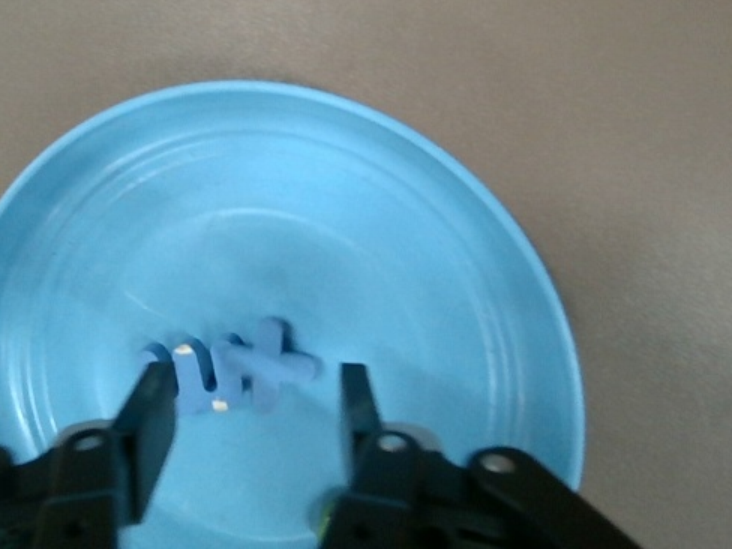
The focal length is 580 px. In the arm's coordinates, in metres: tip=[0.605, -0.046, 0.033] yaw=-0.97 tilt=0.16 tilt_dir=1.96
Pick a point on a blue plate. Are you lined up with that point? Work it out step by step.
Blue plate: pixel (212, 207)
Spot straight below the gripper: (273, 378)
Error right in the picture ≈ -0.019 m
Error up in the picture ≈ 0.057 m
Picture right, in the arm's axes = (cos(yaw), sin(yaw)) = (cos(-0.97), sin(-0.97)) = (0.565, -0.825)
Picture up, in the arm's axes = (-sin(yaw), cos(yaw)) = (0.825, 0.565)
Move = error right × picture right + error up × picture up = -0.019 × (0.565, -0.825) + 0.057 × (0.825, 0.565) = (0.036, 0.048) m
New position = tip + move = (0.605, -0.046) + (0.036, 0.048) = (0.641, 0.002) m
Length of the move = √(0.036² + 0.048²) = 0.060 m
Lined up (within 0.02 m)? 0.060 ≥ 0.02, so no
